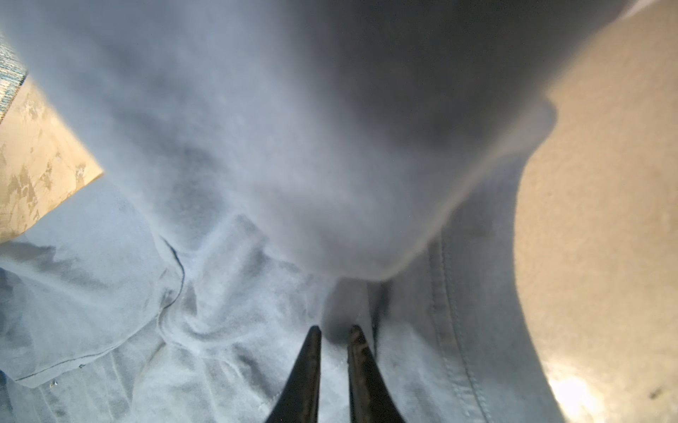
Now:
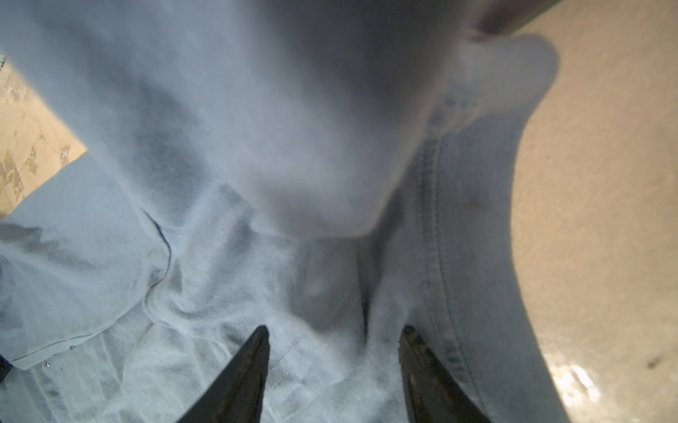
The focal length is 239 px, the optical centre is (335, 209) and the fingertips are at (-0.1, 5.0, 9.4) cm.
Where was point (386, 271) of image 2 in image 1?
[395, 297]
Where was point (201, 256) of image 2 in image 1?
[217, 280]
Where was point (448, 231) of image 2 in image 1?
[454, 258]
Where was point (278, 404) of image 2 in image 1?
out of view
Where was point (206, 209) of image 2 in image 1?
[222, 236]
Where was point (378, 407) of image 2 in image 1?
out of view
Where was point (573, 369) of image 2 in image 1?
[579, 398]
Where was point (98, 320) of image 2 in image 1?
[108, 339]
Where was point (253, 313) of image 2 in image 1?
[263, 334]
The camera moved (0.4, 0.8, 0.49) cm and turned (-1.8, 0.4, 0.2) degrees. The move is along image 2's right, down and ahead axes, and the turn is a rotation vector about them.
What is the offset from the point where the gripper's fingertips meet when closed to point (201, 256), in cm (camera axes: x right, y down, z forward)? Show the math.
Same point in image 1: (217, 280)
Lens distortion: small, but non-square pixels can throw off triangulation
Depth ≈ 13.0 cm
Right of the camera ≈ -7.3 cm
Down from the camera ≈ 2.4 cm
From the fingertips = (right, down, depth) - fingertips = (-7.3, 2.4, 13.0) - (-0.1, 5.0, 9.4) = (-7.2, -2.6, 3.6) cm
Would the fingertips close on that exact spot? no
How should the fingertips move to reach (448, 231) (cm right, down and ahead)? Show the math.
Same point in image 1: (454, 258)
Lens distortion: small, but non-square pixels can throw off triangulation
Depth ≈ 9.8 cm
Right of the camera = (x - centre x) × depth / focal length = (448 - 335) × 9.8 / 239 = 4.6 cm
Down from the camera = (y - centre y) × depth / focal length = (231 - 209) × 9.8 / 239 = 0.9 cm
From the fingertips = (right, down, depth) - fingertips = (4.6, 0.9, 9.8) - (-0.1, 5.0, 9.4) = (4.7, -4.1, 0.4) cm
Would the fingertips close on that exact spot? no
